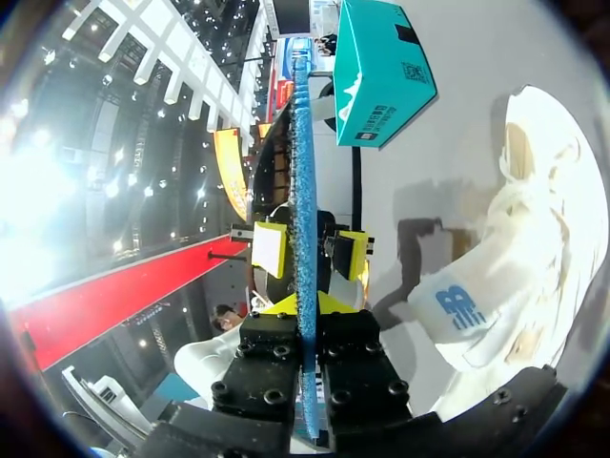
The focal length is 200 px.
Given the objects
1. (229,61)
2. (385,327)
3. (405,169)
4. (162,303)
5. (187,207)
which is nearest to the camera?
(405,169)

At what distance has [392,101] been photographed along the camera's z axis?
1.005 feet

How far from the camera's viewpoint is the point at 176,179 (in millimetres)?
4808

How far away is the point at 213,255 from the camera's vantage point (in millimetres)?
6086

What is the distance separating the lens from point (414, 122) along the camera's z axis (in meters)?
0.35

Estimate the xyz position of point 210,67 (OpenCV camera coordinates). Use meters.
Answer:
(-3.463, -5.312, 4.932)

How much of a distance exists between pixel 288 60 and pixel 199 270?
26.903ft

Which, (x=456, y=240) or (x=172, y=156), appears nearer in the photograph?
(x=456, y=240)

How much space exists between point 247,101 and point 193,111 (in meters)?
2.44

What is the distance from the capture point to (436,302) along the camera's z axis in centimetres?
7.0

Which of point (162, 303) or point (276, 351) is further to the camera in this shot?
point (162, 303)

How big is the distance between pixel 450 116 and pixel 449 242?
19.9 cm

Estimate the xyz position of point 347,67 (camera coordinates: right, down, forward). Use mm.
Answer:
(124, -498, 517)

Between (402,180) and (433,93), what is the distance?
0.760 feet

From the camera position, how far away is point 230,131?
6258 mm

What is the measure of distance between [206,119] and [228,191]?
266.7 centimetres

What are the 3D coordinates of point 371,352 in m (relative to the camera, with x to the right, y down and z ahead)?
(0.024, 0.051, 0.063)

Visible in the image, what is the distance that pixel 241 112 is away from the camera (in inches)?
262.73

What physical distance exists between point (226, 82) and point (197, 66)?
1713mm

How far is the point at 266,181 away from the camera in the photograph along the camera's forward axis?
8.522 ft

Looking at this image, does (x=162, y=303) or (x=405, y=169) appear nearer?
(x=405, y=169)

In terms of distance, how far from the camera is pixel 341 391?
0.153 ft

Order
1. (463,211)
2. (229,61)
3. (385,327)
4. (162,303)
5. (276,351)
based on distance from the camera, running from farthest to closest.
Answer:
(229,61)
(162,303)
(385,327)
(463,211)
(276,351)
